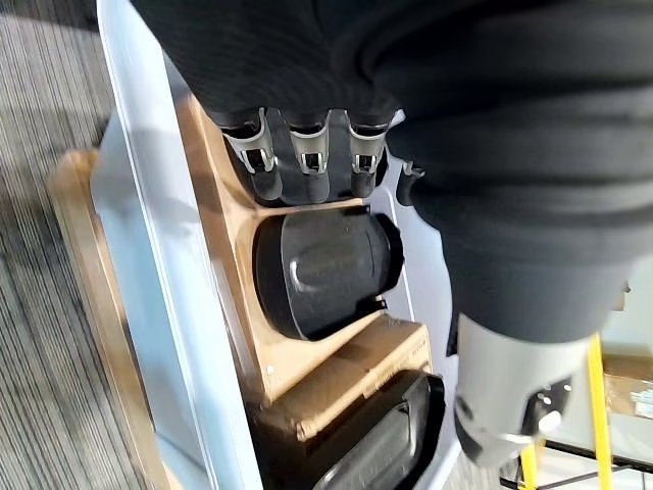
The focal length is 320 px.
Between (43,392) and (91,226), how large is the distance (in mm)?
283

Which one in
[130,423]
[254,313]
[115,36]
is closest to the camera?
[115,36]

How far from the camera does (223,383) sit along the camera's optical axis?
0.19m

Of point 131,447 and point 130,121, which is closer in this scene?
point 130,121

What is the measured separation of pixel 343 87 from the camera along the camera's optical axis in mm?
75

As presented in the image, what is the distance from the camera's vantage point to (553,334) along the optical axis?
0.06 meters

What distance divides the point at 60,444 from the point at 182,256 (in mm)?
519

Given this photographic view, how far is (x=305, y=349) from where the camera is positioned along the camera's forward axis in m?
0.35

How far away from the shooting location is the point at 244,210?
0.30m

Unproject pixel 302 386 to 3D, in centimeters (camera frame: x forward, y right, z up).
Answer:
(33.7, -3.3, -13.0)

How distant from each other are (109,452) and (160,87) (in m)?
0.59

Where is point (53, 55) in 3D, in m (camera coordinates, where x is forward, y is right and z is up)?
(0.505, -0.446, 0.331)

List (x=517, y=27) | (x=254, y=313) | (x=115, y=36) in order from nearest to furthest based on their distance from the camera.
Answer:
(x=517, y=27)
(x=115, y=36)
(x=254, y=313)

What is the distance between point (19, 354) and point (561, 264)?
2.103ft

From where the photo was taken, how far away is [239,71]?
75 mm

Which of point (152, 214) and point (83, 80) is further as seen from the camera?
point (83, 80)

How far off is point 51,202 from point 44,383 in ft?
0.89

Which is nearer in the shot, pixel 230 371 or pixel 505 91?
pixel 505 91

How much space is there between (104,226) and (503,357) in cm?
44.2

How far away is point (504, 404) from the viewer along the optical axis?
2.89 inches

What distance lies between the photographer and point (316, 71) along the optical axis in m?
0.07

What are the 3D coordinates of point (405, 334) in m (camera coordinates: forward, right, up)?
(0.416, 0.094, -0.092)

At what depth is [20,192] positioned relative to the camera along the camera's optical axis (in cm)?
46.8
